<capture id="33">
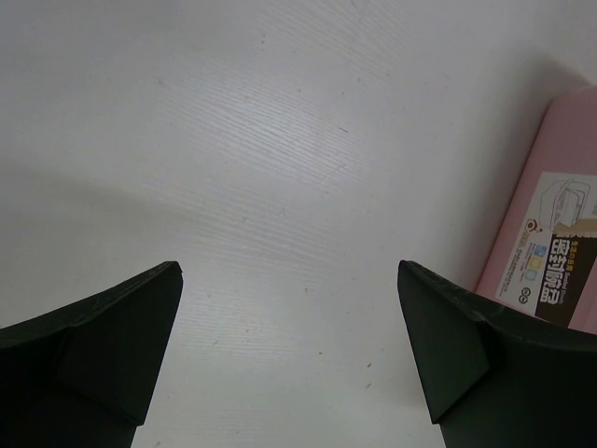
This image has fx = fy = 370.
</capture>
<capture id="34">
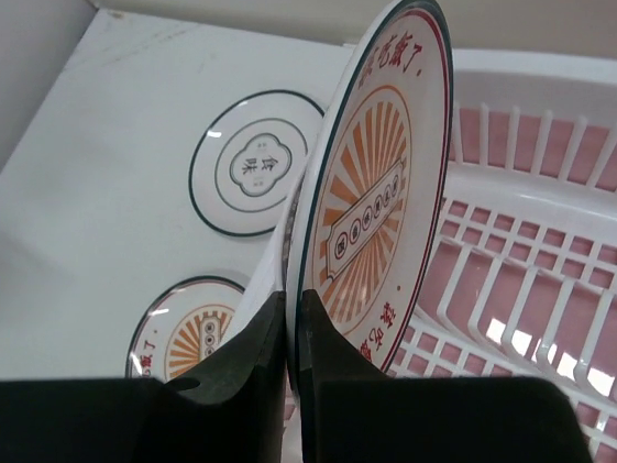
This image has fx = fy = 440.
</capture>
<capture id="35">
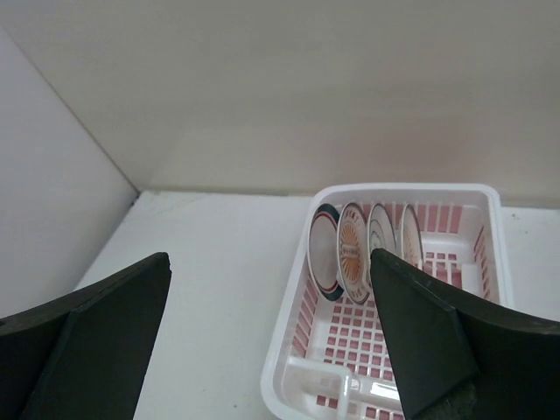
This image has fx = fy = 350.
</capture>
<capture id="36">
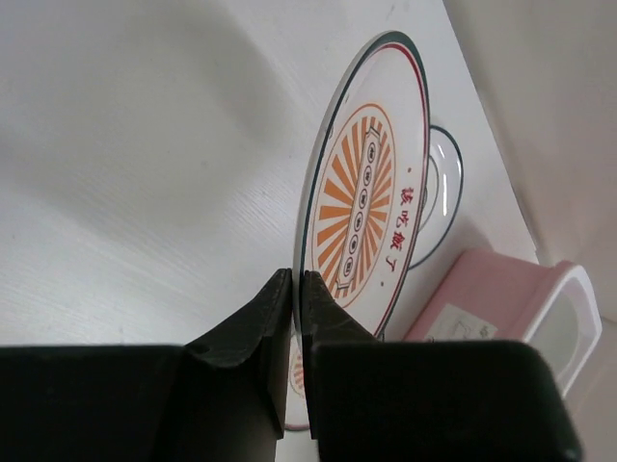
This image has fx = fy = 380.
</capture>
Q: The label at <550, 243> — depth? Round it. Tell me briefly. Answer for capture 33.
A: Roughly 15 inches from the viewpoint.
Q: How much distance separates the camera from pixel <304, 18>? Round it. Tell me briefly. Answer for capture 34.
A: Roughly 20 inches.
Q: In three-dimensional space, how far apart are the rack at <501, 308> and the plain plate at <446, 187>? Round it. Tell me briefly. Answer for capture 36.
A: Roughly 7 inches.
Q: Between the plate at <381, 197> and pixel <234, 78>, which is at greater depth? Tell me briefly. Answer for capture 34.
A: Pixel <234, 78> is further away.
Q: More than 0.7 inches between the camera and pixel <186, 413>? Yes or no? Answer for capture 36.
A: Yes.
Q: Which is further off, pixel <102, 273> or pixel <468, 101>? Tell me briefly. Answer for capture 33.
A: Pixel <468, 101>, I'd say.
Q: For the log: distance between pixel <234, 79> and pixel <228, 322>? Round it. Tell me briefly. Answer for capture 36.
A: Straight line: 10 inches.
